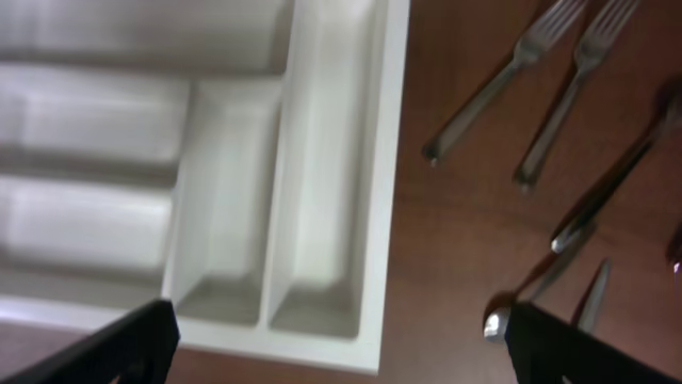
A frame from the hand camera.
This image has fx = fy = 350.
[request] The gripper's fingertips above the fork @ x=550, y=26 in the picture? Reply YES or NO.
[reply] NO
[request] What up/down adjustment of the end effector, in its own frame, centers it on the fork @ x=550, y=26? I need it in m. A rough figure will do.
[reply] 0.08 m up
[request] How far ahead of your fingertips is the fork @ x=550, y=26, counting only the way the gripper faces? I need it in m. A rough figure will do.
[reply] Approx. 0.29 m
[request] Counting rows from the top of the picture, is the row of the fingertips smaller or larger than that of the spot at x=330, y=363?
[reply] Smaller
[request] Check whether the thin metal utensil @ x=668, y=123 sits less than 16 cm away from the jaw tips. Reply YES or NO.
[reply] NO
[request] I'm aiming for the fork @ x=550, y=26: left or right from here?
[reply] Right
